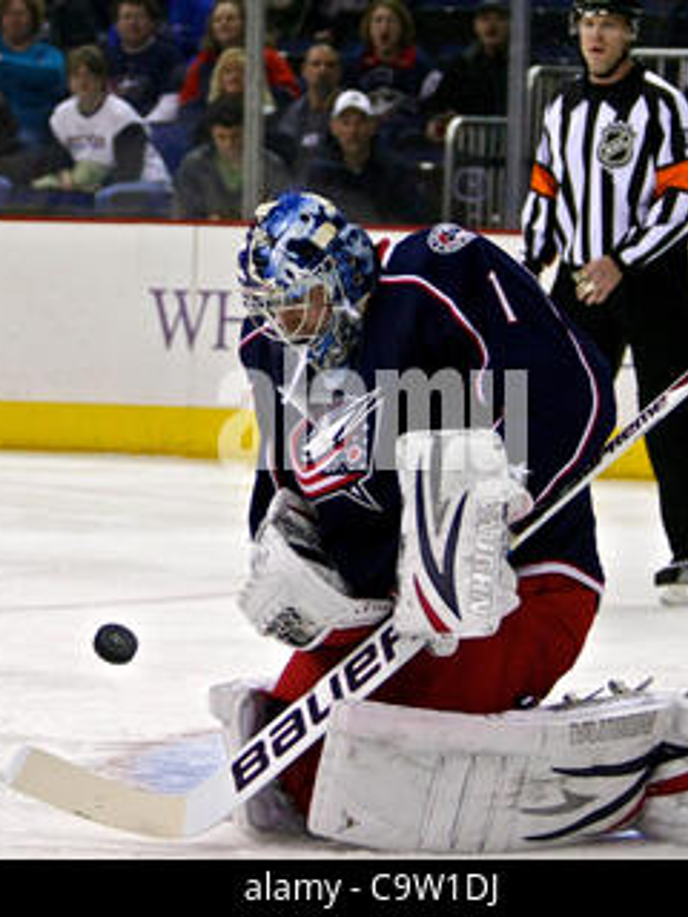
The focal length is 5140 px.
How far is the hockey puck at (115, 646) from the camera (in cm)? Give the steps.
Opposite edges: (92, 643), (139, 643)
True size ≈ 5.4 cm
Apparent size = 139 - 92 = 47 px
Distance = focal length · true size / apparent size = 5140 · 5.4 / 47 = 590.6 cm
